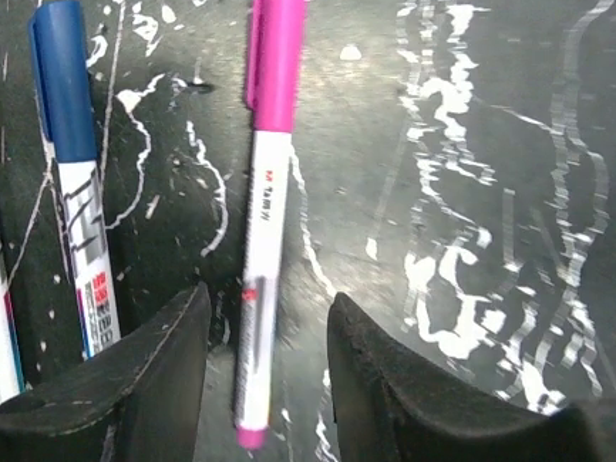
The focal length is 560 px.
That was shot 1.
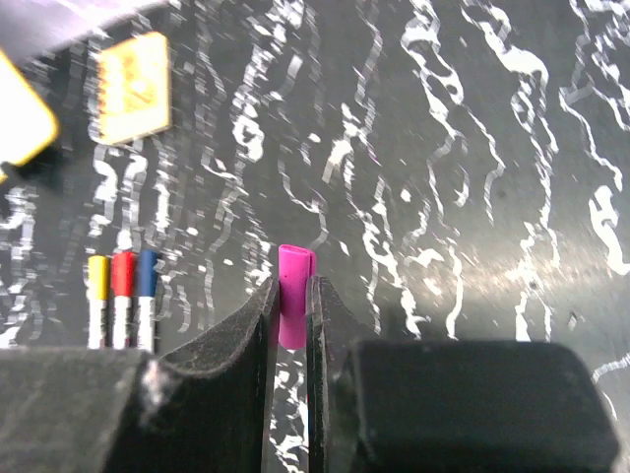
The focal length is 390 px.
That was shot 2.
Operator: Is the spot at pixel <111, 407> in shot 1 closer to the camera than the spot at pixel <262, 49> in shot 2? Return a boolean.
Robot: True
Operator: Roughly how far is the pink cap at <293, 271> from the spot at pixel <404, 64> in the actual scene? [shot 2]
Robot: 0.229m.
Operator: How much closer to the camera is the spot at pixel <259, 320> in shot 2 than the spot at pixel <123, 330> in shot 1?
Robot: 0.073m.
